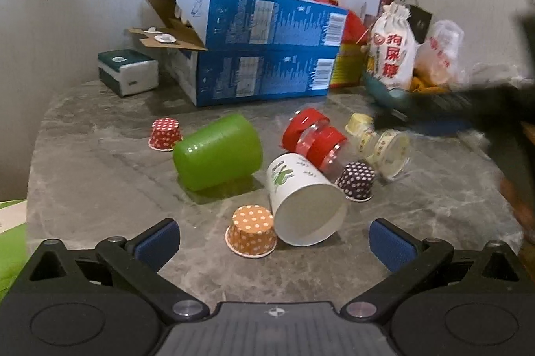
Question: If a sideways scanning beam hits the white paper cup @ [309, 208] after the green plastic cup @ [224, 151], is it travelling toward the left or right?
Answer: right

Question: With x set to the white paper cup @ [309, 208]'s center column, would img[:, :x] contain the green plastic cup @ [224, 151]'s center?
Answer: yes

